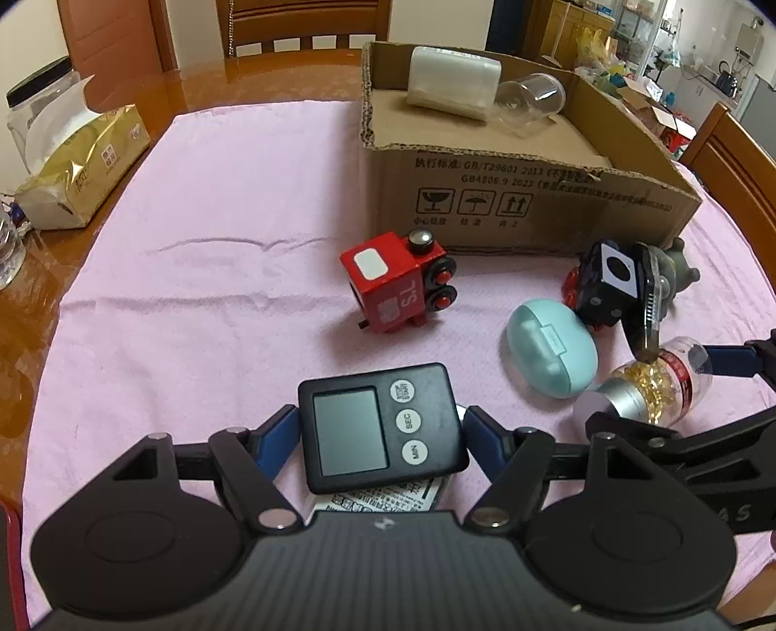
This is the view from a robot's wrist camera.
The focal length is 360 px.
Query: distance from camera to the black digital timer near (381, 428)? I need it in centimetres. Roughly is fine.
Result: Looking through the camera, the black digital timer near (381, 428) is about 14 centimetres away.
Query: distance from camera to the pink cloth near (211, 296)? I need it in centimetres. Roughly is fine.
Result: Looking through the camera, the pink cloth near (211, 296) is about 20 centimetres away.
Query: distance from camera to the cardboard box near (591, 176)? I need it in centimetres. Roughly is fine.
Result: Looking through the camera, the cardboard box near (591, 176) is about 17 centimetres away.
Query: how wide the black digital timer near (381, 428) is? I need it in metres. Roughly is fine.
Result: The black digital timer near (381, 428) has a width of 0.06 metres.
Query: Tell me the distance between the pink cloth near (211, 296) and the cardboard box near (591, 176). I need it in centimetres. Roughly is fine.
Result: The segment joining the pink cloth near (211, 296) and the cardboard box near (591, 176) has a length of 23 centimetres.
